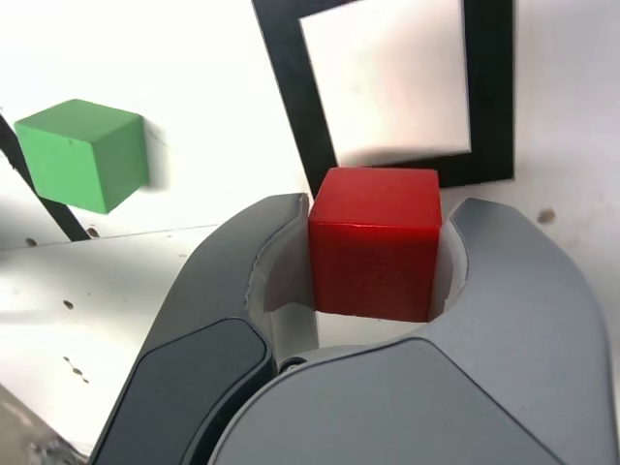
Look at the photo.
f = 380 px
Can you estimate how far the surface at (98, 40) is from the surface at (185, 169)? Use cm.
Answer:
7.3 cm
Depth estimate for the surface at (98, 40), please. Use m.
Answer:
0.180 m
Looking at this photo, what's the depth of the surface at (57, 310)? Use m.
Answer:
0.334 m
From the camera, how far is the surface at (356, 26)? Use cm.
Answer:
15.2 cm
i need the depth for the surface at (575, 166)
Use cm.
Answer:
16.4 cm
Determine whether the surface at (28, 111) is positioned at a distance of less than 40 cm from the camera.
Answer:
Yes
